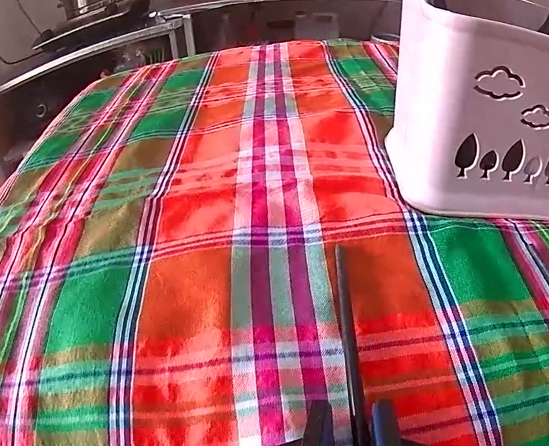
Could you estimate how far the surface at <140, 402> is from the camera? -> 5.1 inches
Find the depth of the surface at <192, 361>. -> 5.5 inches
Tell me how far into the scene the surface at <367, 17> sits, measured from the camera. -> 52.3 inches
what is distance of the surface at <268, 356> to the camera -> 5.5 inches
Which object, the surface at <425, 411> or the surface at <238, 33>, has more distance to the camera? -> the surface at <238, 33>
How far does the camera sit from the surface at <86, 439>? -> 4.7 inches
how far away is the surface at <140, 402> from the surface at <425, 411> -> 4.2 inches
